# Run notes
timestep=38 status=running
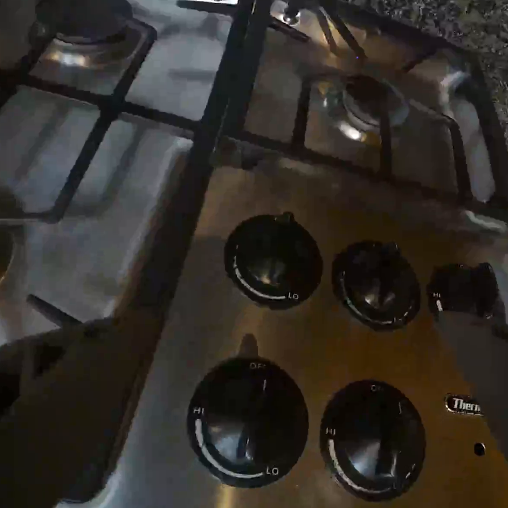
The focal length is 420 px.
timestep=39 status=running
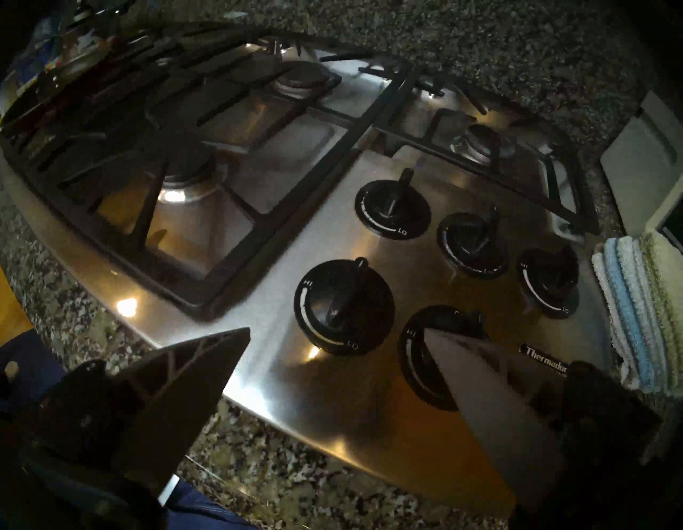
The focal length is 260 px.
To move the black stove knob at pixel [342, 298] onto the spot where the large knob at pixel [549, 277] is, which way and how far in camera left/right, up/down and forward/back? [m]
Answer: right: 0.171; up: 0.012; forward: 0.022
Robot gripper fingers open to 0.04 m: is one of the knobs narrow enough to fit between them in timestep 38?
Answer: No
